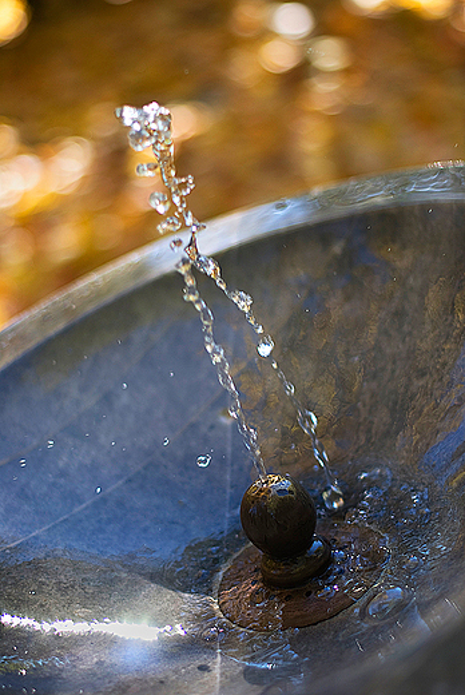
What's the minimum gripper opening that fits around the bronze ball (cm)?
The width across the bronze ball works out to 3.0 centimetres.
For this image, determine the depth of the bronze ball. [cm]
The distance between the lens and the bronze ball is 39.1 centimetres.
